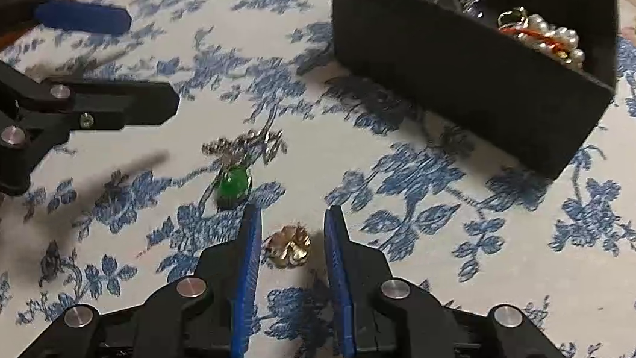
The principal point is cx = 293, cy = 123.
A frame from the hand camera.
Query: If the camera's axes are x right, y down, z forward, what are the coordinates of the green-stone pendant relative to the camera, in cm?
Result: (-2.3, 2.4, 14.2)
